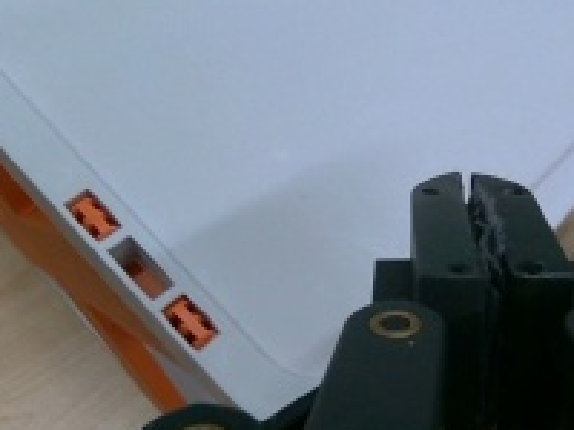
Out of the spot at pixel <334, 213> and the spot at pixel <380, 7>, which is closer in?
The spot at pixel <334, 213>
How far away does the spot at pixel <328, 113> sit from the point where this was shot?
139 mm
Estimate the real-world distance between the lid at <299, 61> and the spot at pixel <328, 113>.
15 mm
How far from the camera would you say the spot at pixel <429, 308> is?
74 mm
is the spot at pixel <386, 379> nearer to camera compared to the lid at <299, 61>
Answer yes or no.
Yes
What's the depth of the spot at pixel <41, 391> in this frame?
272 mm
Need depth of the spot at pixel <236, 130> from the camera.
135 mm
